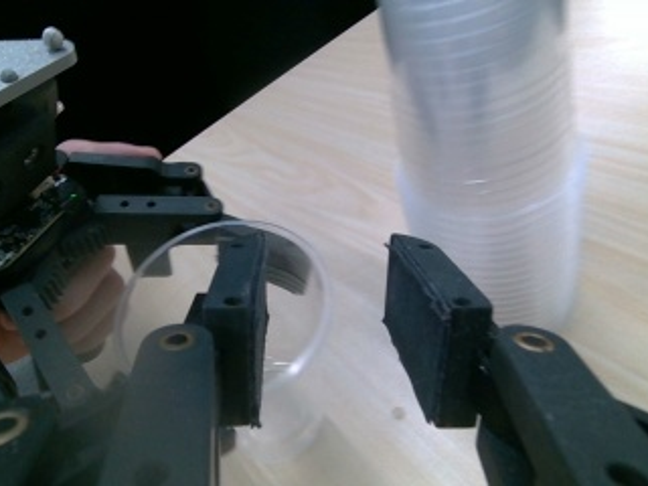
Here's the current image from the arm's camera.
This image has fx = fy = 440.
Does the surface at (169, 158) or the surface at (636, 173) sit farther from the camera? the surface at (169, 158)
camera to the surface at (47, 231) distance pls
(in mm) around 149 millimeters
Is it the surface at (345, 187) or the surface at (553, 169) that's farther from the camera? the surface at (345, 187)
